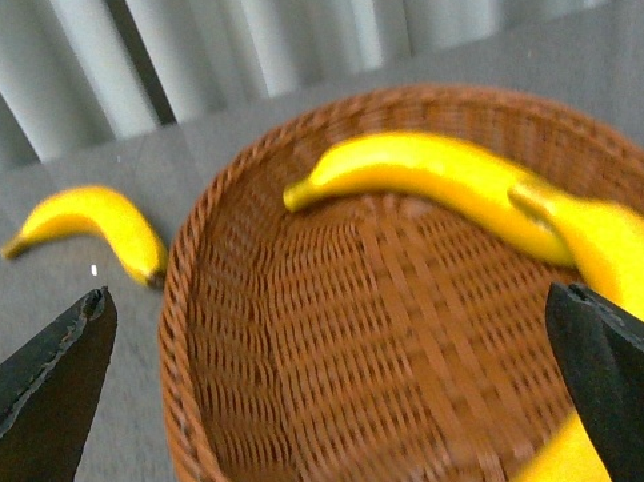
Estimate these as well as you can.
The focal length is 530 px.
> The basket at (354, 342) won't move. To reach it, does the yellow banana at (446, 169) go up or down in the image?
down
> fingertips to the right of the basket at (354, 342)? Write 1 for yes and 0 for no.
0
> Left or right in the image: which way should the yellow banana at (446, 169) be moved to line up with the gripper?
left
